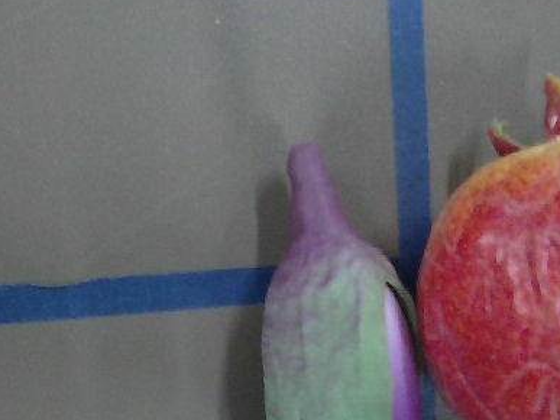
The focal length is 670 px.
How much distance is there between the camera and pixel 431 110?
0.188m

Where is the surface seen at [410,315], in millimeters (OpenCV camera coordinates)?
(31, 25, 163)

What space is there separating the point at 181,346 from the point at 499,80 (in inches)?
4.45

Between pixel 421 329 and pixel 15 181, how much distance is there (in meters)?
0.104

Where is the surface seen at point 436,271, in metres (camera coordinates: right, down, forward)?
(0.034, 0.014, 0.150)

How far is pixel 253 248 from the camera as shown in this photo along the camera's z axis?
0.579 ft

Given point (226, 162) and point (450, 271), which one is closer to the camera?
point (450, 271)

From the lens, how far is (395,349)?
0.494 ft

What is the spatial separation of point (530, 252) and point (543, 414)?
0.032 meters

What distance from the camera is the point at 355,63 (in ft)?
0.599

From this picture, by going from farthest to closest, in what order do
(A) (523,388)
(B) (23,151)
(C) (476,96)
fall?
(C) (476,96)
(B) (23,151)
(A) (523,388)

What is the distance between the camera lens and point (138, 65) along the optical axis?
0.551 ft

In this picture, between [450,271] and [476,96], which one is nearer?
[450,271]

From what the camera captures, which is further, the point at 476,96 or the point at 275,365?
the point at 476,96

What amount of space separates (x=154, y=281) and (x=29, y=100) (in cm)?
5.4

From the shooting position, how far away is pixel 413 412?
0.151m

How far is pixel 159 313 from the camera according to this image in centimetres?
17.1

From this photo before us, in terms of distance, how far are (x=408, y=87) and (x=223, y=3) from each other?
54 millimetres

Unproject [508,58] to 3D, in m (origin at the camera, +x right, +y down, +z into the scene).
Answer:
(0.062, -0.041, 0.194)

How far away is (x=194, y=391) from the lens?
0.173m

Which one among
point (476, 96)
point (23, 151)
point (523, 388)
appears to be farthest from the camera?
point (476, 96)

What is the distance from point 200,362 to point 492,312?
0.075 meters

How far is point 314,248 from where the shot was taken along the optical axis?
0.513 ft
